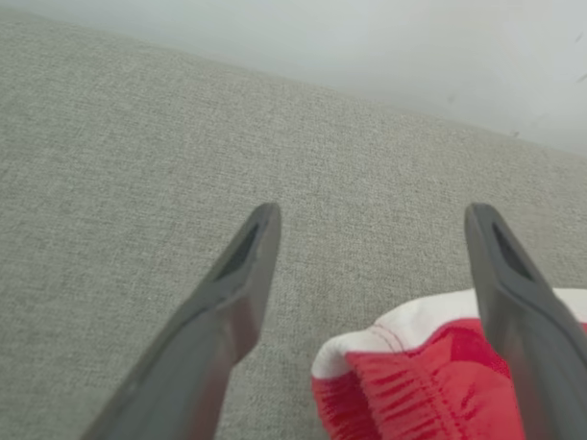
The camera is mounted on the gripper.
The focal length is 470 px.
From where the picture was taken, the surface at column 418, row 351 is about 0.12 m away.
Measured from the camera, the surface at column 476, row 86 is 0.43 m away.
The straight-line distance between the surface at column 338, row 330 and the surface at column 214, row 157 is 0.10 m.
